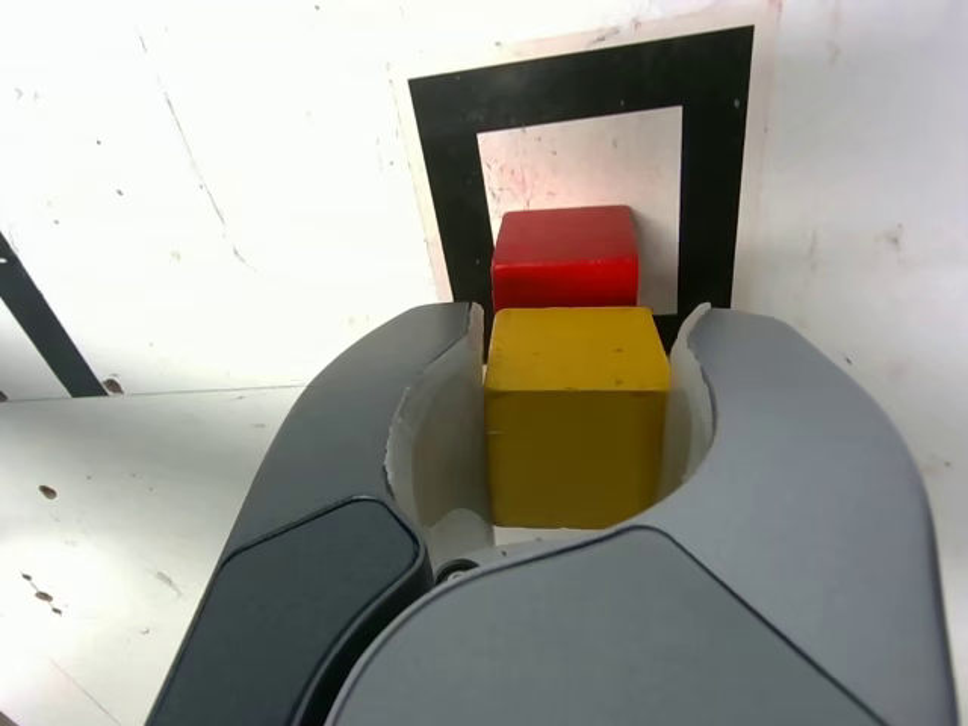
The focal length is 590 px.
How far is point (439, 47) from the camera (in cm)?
17.0
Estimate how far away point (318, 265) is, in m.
0.216
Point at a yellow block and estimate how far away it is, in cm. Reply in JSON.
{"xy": [575, 422], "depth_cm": 12.1}
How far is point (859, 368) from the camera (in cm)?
21.4
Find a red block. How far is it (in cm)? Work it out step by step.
Position in the image: (567, 257)
Endpoints: (492, 260), (639, 255)
Size in the image = sqrt((639 - 492)**2 + (260 - 255)**2) = 147 px
Real size ~ 4.0 cm
Depth = focal length * real size / size in the image = 590 * 4.0 / 147 = 16.1 cm
